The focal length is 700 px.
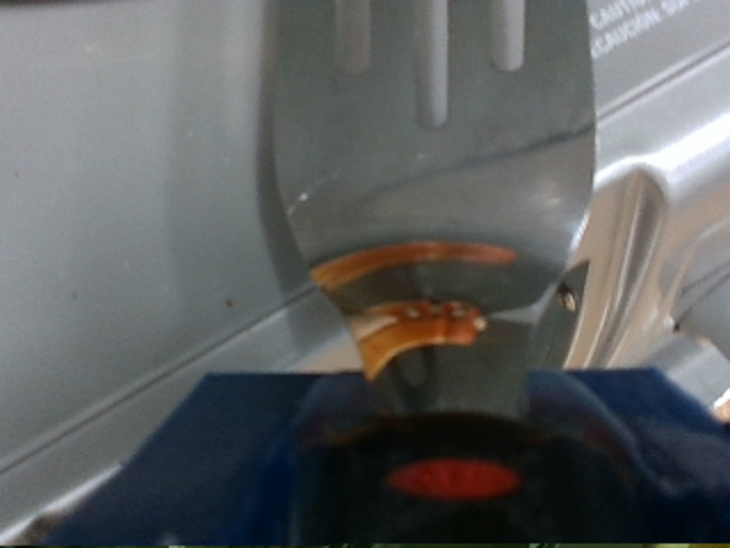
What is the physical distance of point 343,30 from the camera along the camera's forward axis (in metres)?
0.103

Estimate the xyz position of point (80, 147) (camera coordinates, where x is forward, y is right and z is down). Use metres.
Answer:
(0.114, -0.048, -0.020)

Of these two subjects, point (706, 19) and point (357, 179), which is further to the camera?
point (706, 19)

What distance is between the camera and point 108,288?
0.107 meters

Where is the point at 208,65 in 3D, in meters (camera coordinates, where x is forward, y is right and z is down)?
(0.119, -0.028, -0.035)

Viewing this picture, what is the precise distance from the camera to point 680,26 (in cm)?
12.1

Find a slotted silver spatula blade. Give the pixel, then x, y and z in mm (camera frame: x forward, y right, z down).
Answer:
(434, 183), at (100, 8, -13)

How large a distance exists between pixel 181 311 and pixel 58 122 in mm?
39

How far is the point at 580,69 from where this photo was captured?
10.2cm

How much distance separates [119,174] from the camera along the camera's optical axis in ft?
0.369

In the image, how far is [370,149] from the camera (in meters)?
0.101

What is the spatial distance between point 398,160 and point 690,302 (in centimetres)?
10.1

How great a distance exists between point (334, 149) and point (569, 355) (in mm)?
95

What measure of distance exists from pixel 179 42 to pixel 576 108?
6.7 centimetres

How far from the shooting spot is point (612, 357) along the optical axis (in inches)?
6.91

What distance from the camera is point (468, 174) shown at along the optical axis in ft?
0.327
